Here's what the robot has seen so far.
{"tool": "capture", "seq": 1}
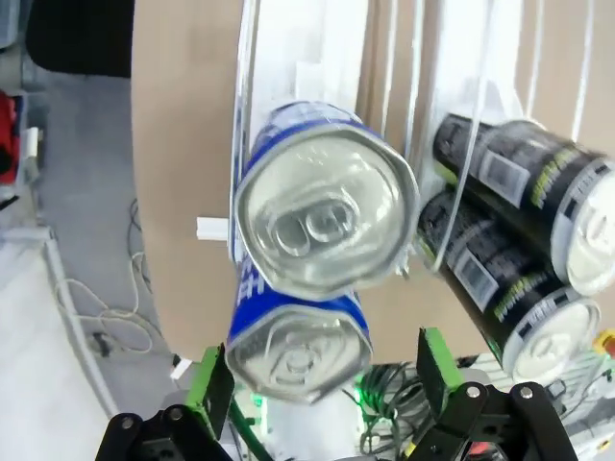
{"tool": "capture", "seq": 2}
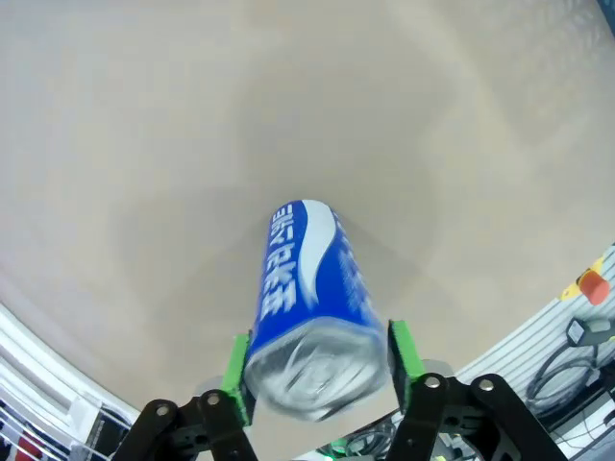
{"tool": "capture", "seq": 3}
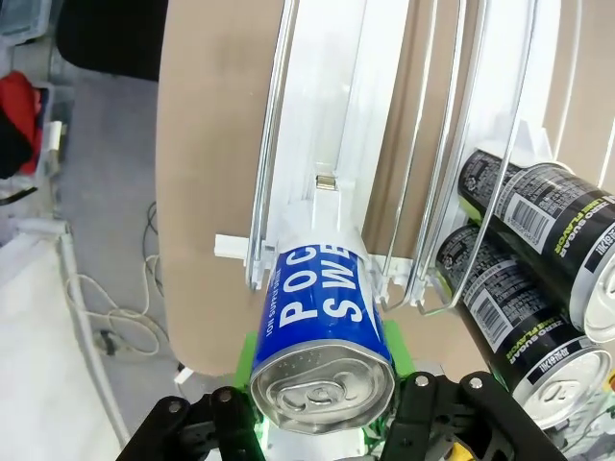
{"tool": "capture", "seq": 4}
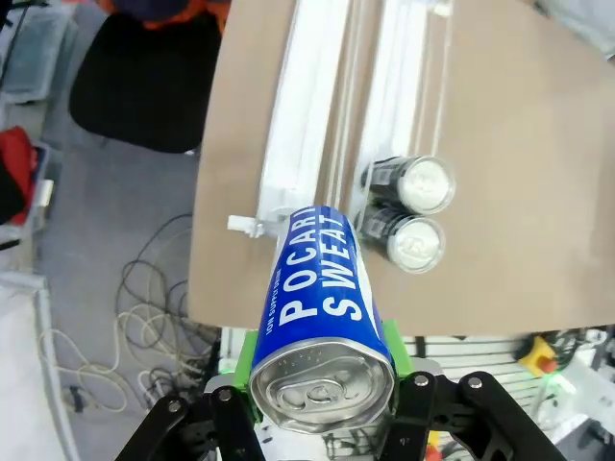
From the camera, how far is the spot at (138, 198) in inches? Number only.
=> 49.0
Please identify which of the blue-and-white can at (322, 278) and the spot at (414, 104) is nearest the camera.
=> blue-and-white can at (322, 278)
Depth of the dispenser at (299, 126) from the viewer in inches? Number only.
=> 16.4
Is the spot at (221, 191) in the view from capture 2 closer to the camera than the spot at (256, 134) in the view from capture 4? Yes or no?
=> yes
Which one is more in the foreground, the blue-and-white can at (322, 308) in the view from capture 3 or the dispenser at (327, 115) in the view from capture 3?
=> blue-and-white can
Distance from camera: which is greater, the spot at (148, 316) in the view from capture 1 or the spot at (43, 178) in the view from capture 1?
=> spot at (148, 316) in the view from capture 1
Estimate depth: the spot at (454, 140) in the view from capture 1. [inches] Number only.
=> 7.5
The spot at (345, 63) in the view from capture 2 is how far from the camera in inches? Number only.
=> 7.3
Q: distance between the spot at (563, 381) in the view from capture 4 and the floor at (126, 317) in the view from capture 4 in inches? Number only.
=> 62.5
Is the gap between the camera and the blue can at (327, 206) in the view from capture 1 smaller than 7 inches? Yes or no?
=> yes
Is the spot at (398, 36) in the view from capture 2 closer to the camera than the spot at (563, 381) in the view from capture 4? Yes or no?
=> yes
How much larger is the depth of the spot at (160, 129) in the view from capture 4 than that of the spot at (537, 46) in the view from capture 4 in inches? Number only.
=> 15.6
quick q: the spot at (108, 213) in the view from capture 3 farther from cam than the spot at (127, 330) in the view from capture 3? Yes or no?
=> no
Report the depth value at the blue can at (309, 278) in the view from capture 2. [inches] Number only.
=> 5.2
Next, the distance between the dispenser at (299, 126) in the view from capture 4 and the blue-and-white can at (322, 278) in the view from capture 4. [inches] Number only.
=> 13.0
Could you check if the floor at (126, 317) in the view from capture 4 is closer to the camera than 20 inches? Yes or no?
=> no
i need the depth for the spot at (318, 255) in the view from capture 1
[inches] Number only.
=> 3.8
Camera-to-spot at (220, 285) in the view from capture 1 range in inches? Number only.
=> 10.6
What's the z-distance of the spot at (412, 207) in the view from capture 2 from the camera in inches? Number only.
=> 9.2
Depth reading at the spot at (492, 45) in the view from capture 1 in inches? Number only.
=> 7.5
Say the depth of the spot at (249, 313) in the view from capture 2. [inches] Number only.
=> 10.7
